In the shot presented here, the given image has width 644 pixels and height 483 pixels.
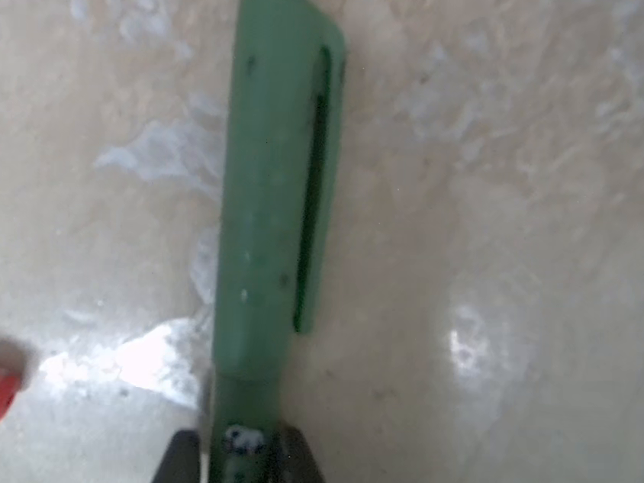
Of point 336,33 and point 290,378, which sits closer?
point 336,33

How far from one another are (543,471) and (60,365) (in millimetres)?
91

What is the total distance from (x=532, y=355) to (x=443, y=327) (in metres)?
0.015

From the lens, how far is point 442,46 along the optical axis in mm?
82

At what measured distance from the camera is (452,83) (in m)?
0.083

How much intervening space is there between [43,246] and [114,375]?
2.7cm

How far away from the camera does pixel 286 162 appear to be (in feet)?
0.253

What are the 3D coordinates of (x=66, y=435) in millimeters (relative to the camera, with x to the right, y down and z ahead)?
(-52, 36, 103)

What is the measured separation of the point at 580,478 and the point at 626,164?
54mm

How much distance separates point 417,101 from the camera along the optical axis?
0.276 feet

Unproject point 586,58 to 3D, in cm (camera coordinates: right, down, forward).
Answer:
(3.9, -2.7, 8.3)

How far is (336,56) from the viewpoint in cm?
7.9

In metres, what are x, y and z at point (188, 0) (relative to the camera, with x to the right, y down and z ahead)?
(-0.022, -0.037, 0.077)

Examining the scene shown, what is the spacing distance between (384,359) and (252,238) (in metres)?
0.035

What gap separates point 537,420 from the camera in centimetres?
10.3

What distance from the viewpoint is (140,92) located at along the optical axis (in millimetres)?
82

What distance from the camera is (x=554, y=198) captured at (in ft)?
0.295

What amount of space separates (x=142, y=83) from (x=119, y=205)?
0.021 m

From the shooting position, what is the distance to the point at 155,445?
104 mm
